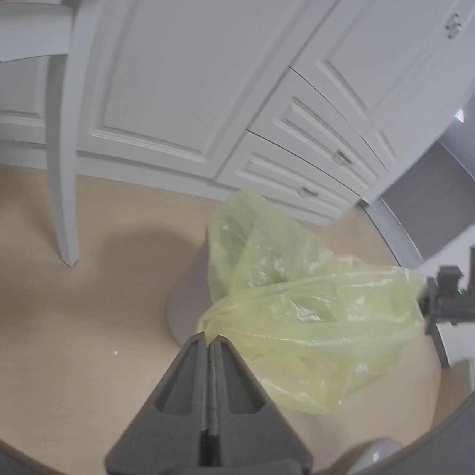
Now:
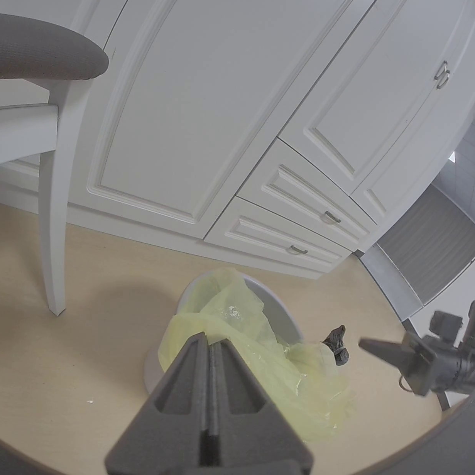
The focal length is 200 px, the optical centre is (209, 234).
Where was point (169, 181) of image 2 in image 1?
[178, 116]
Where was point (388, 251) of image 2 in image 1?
[392, 206]
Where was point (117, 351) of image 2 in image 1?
[137, 297]
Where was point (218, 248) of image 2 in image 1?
[229, 190]
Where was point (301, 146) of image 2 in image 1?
[315, 79]
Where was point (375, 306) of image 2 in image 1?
[381, 256]
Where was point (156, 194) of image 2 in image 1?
[164, 132]
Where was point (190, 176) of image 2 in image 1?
[199, 109]
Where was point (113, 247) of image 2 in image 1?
[121, 194]
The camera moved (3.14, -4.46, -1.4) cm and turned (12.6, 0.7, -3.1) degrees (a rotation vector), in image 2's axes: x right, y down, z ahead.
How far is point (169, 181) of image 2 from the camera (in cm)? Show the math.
Match in image 1: (178, 116)
Lens distortion: too large to triangulate
Estimated depth: about 46.4 cm
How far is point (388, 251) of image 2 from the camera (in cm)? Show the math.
Match in image 1: (392, 206)
Lens distortion: too large to triangulate
Estimated depth: about 434.8 cm
